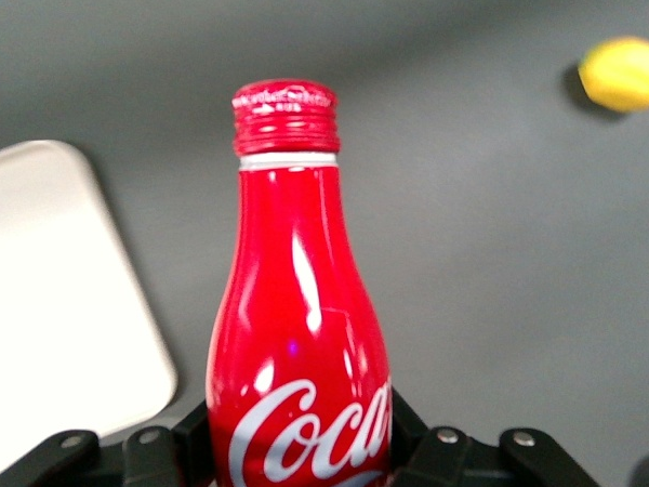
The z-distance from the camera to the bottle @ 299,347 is 10 cm.
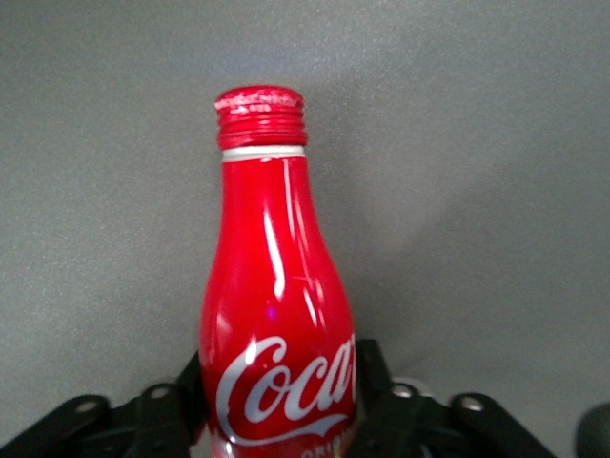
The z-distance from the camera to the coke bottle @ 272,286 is 11 cm.
